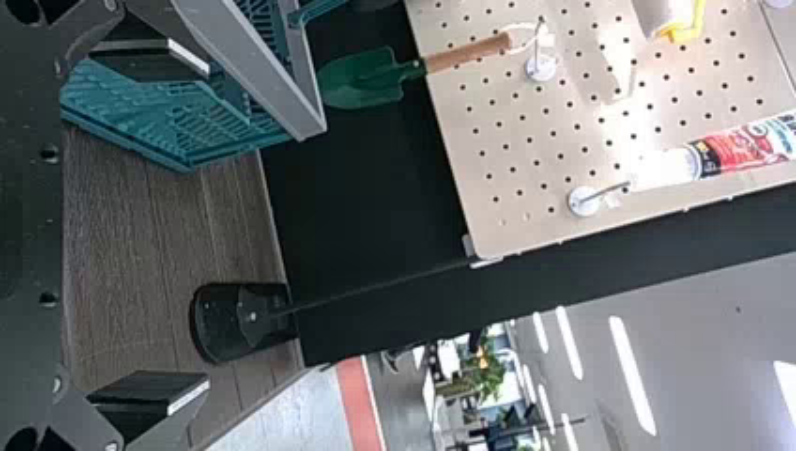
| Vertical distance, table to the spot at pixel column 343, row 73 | 193 mm |
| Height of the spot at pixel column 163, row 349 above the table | 0 mm |
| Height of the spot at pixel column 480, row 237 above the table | 286 mm |
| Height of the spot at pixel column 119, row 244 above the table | 0 mm |
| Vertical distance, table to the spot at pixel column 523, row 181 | 353 mm |
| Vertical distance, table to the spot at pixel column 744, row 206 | 610 mm |
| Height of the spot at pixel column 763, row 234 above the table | 620 mm |
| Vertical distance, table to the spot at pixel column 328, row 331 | 53 mm |
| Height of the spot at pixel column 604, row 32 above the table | 498 mm |
